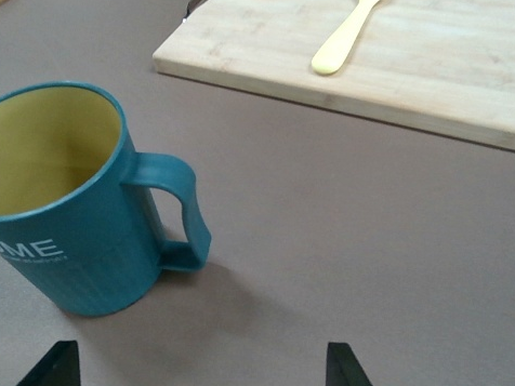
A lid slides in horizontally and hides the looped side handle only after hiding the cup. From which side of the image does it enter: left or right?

left

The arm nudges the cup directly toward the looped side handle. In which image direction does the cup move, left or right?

right

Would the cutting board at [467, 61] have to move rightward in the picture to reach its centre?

no

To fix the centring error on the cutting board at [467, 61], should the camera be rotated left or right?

right

